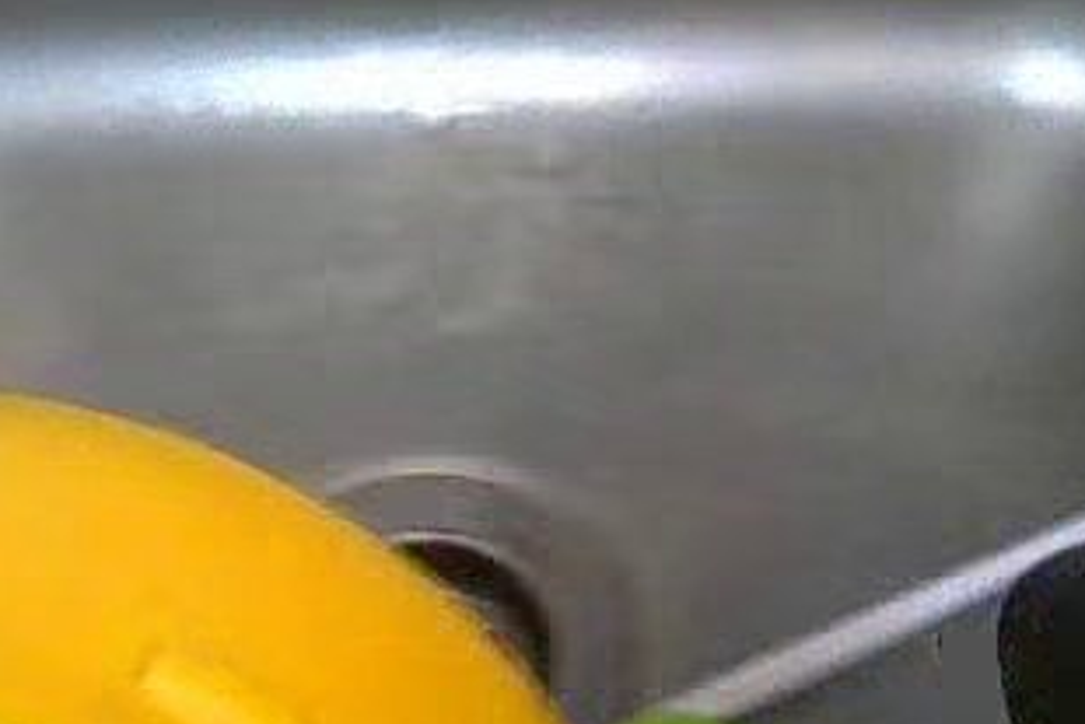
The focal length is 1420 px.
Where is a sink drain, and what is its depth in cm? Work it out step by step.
Position in the image: (526, 564)
Opposite edges: (408, 462), (636, 674)
Span in pixels = √((636 - 408)² + (674 - 462)²) = 311 px
Physical span ≈ 6.2 cm
Depth = focal length × physical span / span in pixels = 1420 × 6.2 / 311 = 28.3 cm
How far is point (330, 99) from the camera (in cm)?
31.0
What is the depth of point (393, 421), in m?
0.29
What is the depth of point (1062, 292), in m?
0.29
